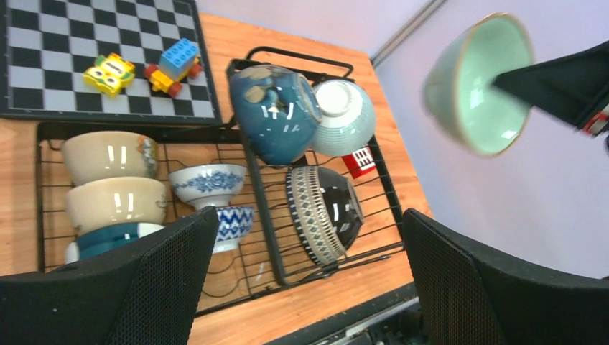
the pale ribbed bowl at (345, 118) left or right of hand = Right.
forward reach from the gripper tips to the pale ribbed bowl at (345, 118) = 22.6 cm.
